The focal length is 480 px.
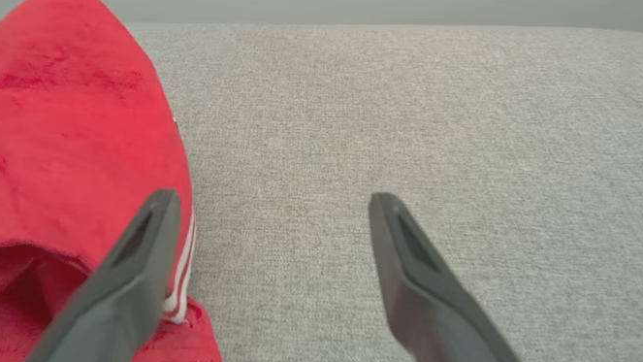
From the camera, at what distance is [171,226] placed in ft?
0.317

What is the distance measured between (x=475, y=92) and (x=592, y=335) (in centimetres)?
16.4

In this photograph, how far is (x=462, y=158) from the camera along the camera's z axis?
251mm

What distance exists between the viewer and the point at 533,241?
21.3cm

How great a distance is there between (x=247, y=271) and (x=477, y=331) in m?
0.125

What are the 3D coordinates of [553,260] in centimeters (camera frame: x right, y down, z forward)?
(9.3, 3.2, 20.6)

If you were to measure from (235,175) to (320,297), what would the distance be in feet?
0.254

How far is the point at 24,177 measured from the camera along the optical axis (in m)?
0.118

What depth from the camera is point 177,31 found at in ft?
1.211

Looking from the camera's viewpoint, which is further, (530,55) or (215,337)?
(530,55)

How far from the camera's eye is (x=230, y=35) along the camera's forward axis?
36.7 centimetres

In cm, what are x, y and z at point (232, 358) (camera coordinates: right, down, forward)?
(-3.1, 6.1, 16.2)

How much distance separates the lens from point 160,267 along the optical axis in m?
0.088

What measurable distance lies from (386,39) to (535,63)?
10.5cm

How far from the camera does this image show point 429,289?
8.2 centimetres

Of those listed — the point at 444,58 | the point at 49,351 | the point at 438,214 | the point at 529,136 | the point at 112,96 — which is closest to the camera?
the point at 49,351

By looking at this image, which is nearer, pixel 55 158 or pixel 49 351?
pixel 49 351

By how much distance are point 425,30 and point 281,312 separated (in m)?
0.299

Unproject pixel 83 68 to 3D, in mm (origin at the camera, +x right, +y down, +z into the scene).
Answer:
(-83, -40, 156)

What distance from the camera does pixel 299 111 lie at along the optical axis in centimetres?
27.5

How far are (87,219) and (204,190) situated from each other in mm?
100

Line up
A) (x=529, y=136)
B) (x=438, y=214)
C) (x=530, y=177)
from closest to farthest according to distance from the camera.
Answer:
(x=438, y=214)
(x=530, y=177)
(x=529, y=136)

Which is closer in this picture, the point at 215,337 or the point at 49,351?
the point at 49,351
